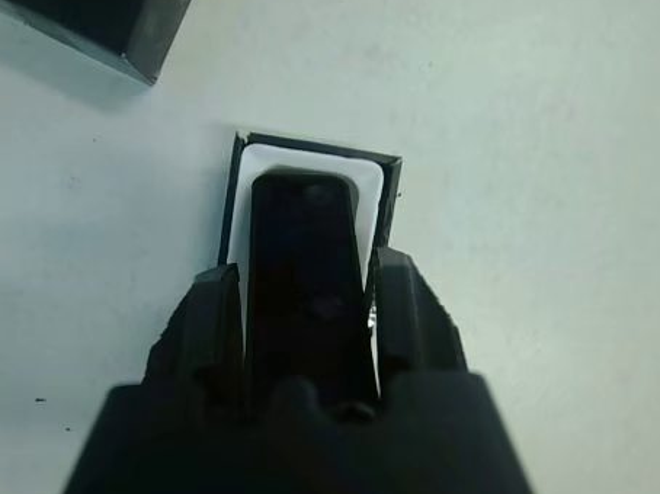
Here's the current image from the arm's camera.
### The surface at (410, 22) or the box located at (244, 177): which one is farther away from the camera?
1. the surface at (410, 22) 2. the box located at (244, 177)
1

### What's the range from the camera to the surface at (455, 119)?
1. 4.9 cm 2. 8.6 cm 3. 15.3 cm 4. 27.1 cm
3

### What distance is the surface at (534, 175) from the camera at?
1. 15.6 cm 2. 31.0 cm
1

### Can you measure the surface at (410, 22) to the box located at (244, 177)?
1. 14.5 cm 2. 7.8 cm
2

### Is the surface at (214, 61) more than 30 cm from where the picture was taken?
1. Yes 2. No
2

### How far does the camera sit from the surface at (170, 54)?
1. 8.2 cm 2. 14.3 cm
2

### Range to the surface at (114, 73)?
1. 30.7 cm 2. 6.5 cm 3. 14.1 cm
3

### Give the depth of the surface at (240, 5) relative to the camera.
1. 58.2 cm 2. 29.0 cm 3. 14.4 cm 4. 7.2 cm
3

